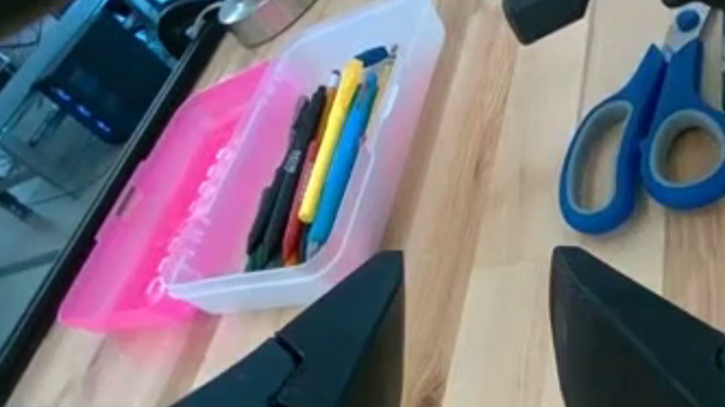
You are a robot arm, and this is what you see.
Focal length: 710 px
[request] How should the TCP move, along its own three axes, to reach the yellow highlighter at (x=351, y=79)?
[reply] left 0.054 meters; down 0.052 meters; forward 0.360 meters
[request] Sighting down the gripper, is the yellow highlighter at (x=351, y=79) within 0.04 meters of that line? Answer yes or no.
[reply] no
